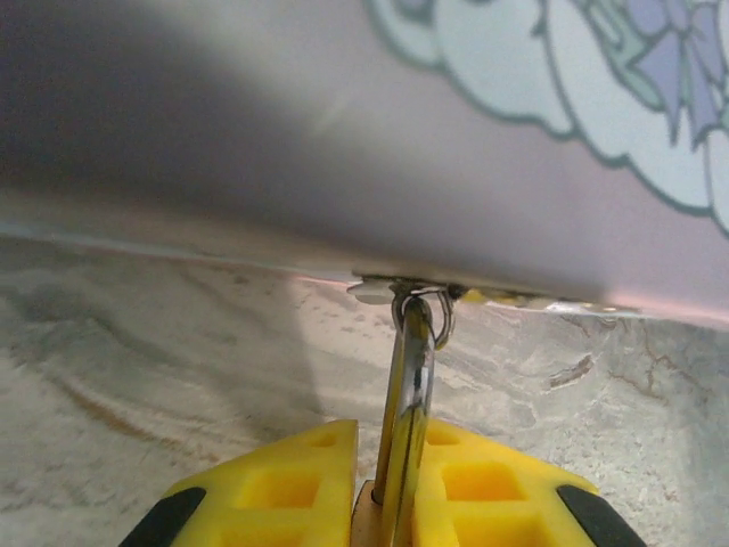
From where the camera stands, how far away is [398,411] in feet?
0.218

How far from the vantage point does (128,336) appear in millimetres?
82

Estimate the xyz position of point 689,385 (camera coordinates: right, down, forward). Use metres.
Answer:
(0.143, 0.050, 0.198)

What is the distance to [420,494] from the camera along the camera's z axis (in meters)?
0.061

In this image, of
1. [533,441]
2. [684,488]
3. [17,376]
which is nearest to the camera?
[17,376]

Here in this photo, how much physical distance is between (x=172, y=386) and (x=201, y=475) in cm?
2.5

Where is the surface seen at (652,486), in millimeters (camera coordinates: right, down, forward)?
(114, 86, 179)

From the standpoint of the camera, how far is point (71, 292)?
0.078 meters

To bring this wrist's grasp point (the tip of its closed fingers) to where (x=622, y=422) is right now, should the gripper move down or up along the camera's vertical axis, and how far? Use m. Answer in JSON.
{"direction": "down", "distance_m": 0.021}

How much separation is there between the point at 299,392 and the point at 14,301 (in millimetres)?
55

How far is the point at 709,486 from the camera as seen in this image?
20.6 centimetres

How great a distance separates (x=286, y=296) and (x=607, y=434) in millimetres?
135

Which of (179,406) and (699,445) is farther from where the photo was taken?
(699,445)

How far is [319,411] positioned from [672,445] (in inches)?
6.70

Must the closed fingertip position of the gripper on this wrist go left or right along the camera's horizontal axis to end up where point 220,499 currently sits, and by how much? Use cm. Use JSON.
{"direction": "left", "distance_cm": 2.2}

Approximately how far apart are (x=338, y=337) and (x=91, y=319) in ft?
0.165

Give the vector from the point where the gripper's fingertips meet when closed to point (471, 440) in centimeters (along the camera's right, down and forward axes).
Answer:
(1.6, -0.6, -1.6)

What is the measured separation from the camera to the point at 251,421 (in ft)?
0.308

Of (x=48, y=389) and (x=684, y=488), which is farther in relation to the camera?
(x=684, y=488)

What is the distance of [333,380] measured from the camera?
0.104 meters

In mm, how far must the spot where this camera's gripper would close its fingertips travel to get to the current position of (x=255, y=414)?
26

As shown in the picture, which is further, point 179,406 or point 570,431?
point 570,431

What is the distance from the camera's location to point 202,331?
3.51 inches

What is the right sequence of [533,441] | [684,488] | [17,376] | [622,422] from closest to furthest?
[17,376] → [533,441] → [622,422] → [684,488]

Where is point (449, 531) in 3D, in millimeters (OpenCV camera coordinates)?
(9, 31, 53)

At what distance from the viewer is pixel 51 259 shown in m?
0.076

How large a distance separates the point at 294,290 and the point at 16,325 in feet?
0.163
